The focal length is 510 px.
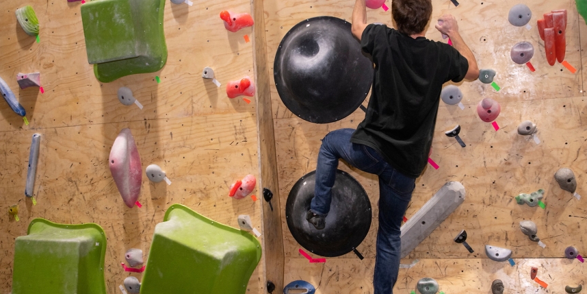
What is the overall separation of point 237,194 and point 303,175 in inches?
19.0

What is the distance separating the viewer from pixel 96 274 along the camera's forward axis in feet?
10.9

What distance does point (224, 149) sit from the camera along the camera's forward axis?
3023mm

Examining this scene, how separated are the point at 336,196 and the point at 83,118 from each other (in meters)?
1.67

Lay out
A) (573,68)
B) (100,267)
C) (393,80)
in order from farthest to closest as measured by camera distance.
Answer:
(100,267) → (573,68) → (393,80)

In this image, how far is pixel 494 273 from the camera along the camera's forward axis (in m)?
3.00

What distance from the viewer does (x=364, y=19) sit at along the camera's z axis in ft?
8.86

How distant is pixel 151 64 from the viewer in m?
3.11

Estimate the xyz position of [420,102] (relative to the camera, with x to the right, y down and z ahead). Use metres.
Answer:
(0.60, -0.21, 2.38)

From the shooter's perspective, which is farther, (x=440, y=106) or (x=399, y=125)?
(x=440, y=106)

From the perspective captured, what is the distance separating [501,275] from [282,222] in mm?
1381

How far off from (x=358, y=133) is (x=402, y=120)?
0.24 meters

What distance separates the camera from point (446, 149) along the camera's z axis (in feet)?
9.88

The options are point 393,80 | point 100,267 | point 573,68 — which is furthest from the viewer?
point 100,267

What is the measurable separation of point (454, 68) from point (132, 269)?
2271 millimetres

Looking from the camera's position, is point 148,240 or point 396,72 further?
point 148,240

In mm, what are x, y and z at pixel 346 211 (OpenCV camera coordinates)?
(317, 381, 3018)

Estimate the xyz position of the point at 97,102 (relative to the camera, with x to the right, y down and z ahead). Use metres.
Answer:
(-1.21, -0.28, 3.31)

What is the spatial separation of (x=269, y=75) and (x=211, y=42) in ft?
1.36

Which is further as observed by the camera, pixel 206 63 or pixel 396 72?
pixel 206 63

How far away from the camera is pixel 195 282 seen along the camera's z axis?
2.82 meters

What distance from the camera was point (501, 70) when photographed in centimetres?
289

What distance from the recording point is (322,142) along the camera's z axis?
2.84 meters
